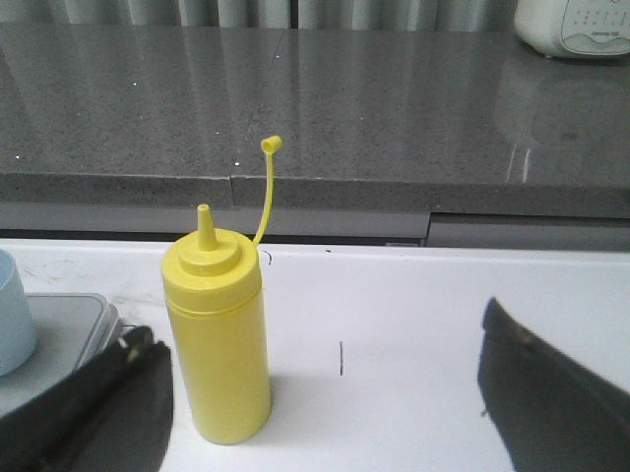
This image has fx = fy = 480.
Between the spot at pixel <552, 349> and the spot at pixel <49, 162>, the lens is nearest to the spot at pixel <552, 349>.
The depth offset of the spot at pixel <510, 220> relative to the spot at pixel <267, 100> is -146 millimetres.
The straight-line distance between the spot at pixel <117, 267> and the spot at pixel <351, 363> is 285 millimetres.
